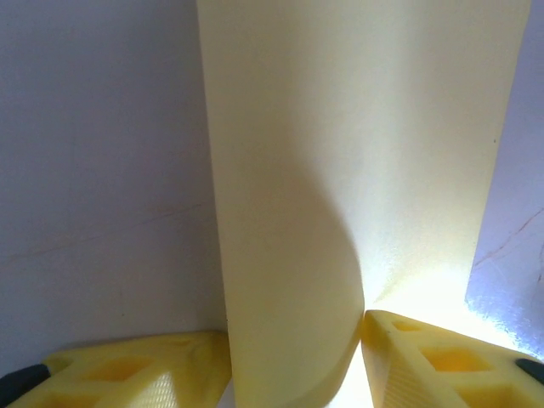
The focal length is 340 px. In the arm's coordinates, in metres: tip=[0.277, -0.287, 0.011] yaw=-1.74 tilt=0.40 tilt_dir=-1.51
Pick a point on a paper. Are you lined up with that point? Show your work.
Paper: pixel (355, 110)
Spot straight below the gripper: (278, 327)
Gap right in the image ≈ 0.017 m
Gap up in the image ≈ 0.059 m
Image right, in the arm's axes = (cos(yaw), sin(yaw)) = (cos(-1.74), sin(-1.74)) = (-0.168, -0.986)
Image up, in the arm's axes = (-sin(yaw), cos(yaw)) = (0.986, -0.168)
Move = gap right × image right + gap up × image up = 0.017 × (-0.168, -0.986) + 0.059 × (0.986, -0.168) = (0.055, -0.027) m
Goal = tip + move = (0.277, -0.287) + (0.055, -0.027) = (0.332, -0.314) m
Length of the move = √(0.055² + (-0.027)²) = 0.061 m
Lined up (within 0.02 m)? 0.061 ≥ 0.02, so no
